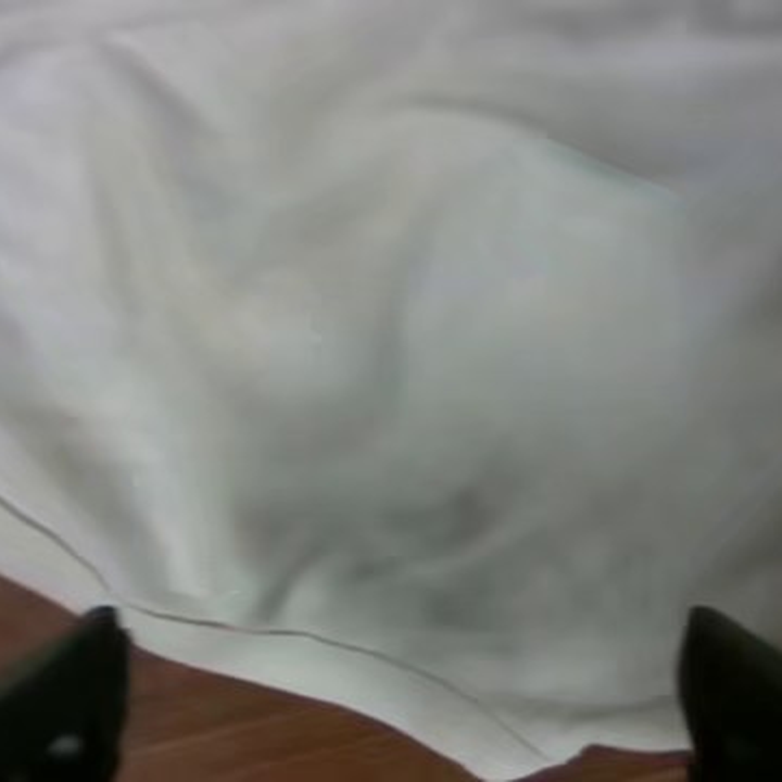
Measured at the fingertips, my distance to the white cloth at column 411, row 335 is 6 cm.
